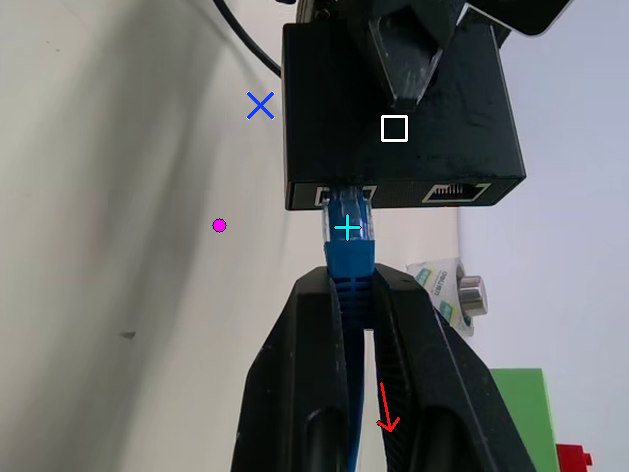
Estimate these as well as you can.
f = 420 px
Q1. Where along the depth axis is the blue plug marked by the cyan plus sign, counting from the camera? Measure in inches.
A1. ~3.6 inches

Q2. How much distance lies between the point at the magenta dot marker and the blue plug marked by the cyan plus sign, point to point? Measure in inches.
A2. ~5.6 inches

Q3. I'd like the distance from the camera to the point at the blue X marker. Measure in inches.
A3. ~10.9 inches

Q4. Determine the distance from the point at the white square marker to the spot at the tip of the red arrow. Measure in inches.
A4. ~2.5 inches

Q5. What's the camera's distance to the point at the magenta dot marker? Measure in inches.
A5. ~8.8 inches

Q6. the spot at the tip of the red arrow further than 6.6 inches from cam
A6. no

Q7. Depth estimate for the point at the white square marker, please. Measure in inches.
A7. ~3.8 inches

